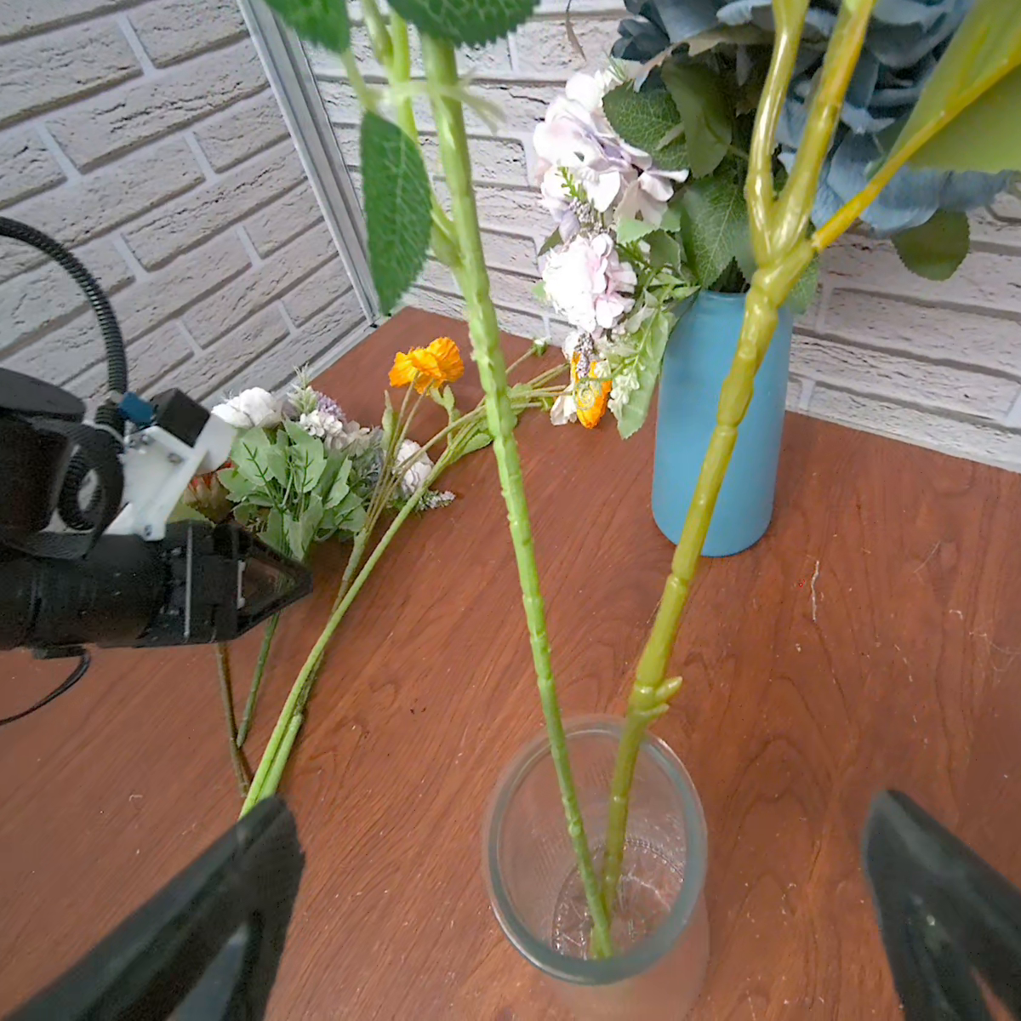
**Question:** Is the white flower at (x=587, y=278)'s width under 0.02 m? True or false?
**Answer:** false

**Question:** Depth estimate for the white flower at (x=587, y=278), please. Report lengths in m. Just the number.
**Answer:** 0.26

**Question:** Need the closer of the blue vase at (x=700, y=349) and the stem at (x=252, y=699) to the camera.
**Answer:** blue vase

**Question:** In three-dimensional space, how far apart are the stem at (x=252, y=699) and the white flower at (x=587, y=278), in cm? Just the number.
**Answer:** 38

